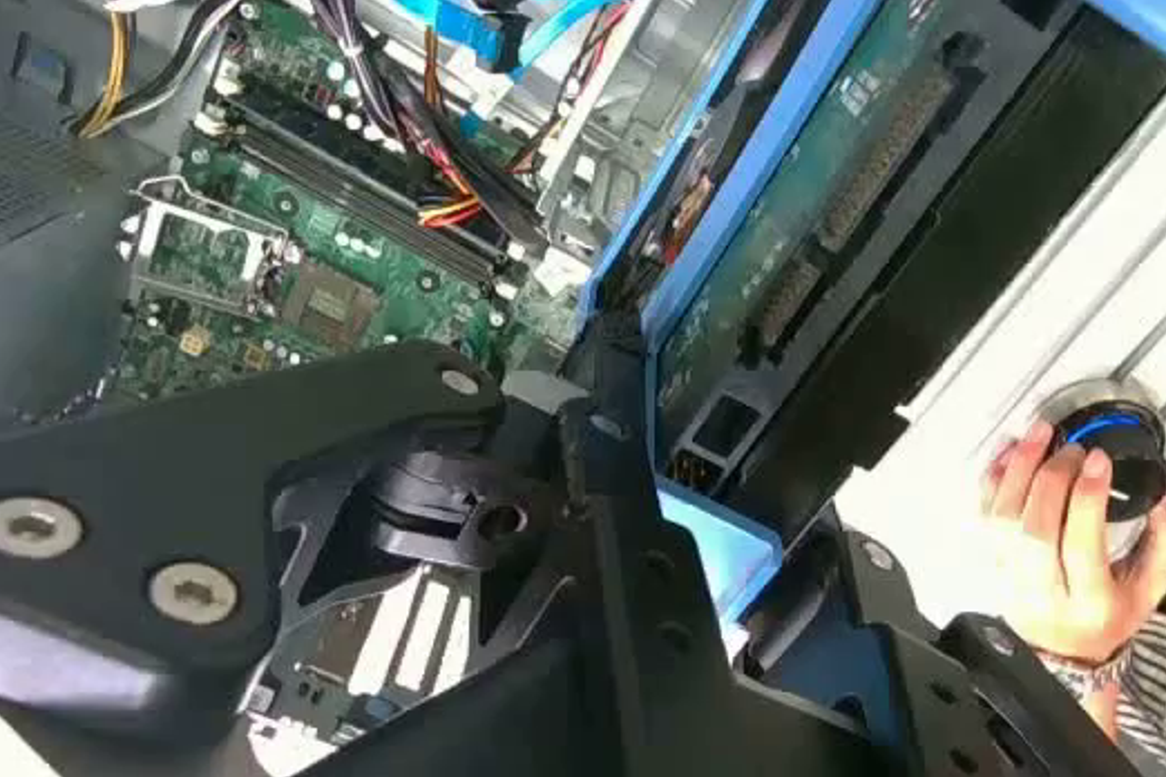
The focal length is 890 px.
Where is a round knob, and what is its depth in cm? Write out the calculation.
Pixel: (1122, 427)
Edge pixels: (1085, 406), (1159, 498)
Span in the image = sqrt((1159 - 1085)**2 + (498 - 406)**2) = 118 px
Physical span ~ 6.1 cm
Distance = focal length * physical span / span in the image = 890 * 6.1 / 118 = 46.0 cm
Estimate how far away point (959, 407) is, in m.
0.49
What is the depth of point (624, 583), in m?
0.09
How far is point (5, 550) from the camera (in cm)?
6.1
